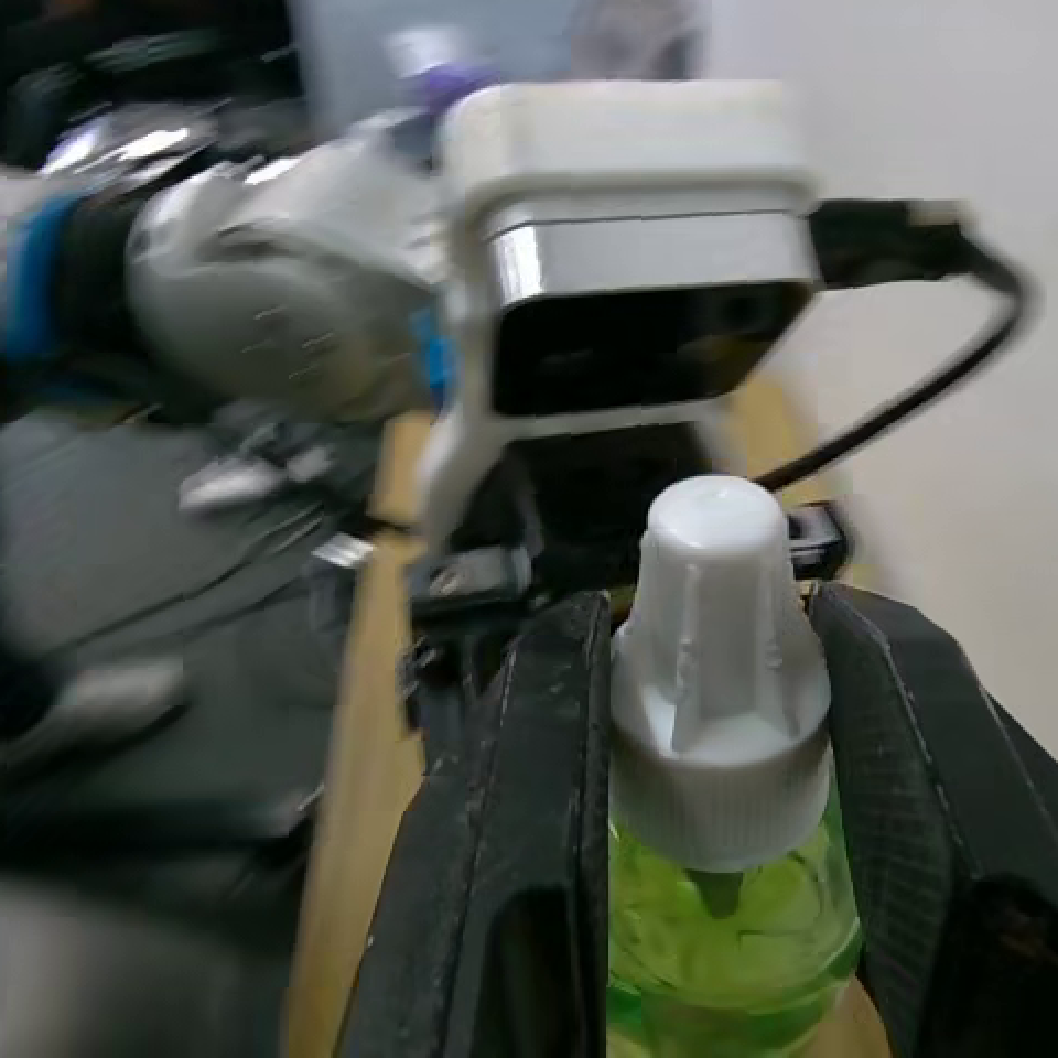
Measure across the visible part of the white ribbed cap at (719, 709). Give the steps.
True size: about 4.3 cm
Endpoints: (719, 477), (719, 871)
Size in pixels = 871 - 477 = 394 px
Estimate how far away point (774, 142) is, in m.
0.119
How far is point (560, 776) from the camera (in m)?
0.066
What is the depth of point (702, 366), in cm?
15.0
